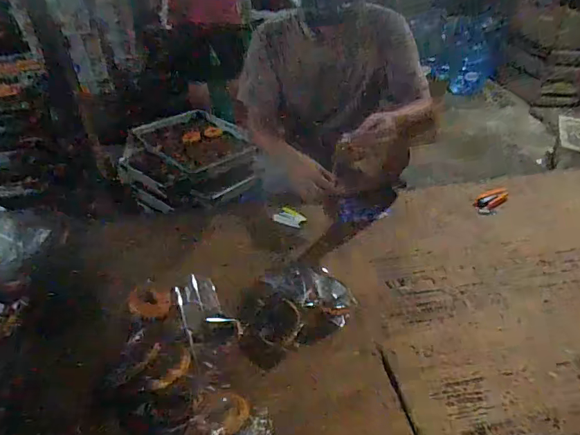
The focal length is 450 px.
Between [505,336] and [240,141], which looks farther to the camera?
[240,141]

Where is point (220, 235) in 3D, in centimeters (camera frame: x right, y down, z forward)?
(-17.0, 4.5, 109.7)

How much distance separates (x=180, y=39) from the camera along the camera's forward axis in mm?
1124

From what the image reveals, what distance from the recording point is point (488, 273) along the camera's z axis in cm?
95.3

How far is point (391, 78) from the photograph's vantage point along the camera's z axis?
4.094ft

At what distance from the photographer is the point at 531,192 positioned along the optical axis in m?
1.161

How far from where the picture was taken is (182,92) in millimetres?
1218

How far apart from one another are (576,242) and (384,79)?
0.630m

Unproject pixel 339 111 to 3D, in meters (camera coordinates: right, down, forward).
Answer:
(0.144, -0.308, 1.312)

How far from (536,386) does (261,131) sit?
2.999 ft

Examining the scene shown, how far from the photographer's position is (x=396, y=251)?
1028 mm

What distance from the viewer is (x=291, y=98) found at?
4.291 ft

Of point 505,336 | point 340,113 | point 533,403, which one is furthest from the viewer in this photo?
point 340,113

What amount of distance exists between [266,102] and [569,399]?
0.994 meters

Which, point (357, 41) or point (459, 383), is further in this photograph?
point (357, 41)

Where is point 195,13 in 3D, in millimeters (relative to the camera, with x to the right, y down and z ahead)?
(-236, -508, 1122)

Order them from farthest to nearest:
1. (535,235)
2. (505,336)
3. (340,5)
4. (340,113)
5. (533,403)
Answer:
1. (340,113)
2. (340,5)
3. (535,235)
4. (505,336)
5. (533,403)

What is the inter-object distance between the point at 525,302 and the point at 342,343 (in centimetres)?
37.9

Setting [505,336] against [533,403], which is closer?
[533,403]

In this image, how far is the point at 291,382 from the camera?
30.73 inches

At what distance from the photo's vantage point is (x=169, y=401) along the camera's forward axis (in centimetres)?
71.6

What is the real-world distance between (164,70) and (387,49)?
59.2 centimetres

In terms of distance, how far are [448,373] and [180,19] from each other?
0.994m
